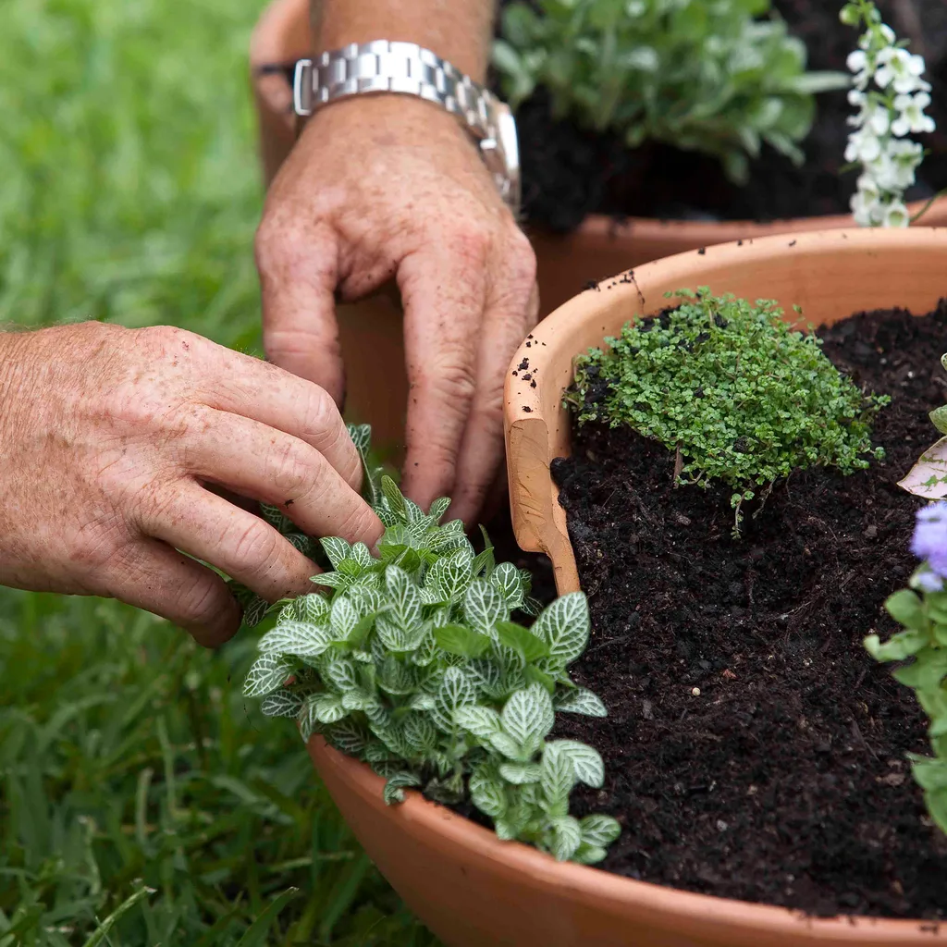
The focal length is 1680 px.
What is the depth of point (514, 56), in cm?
70.9
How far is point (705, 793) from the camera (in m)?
0.438
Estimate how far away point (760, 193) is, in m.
0.743
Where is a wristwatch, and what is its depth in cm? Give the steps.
Pixel: (420, 83)
Endpoints: (299, 61), (516, 142)
Size in pixels = sqrt((516 - 299)**2 + (142 - 61)**2) = 232 px
Actual size ~ 8.2 cm
Distance = focal length * actual size / size in pixels = 1680 * 8.2 / 232 = 59.4 cm
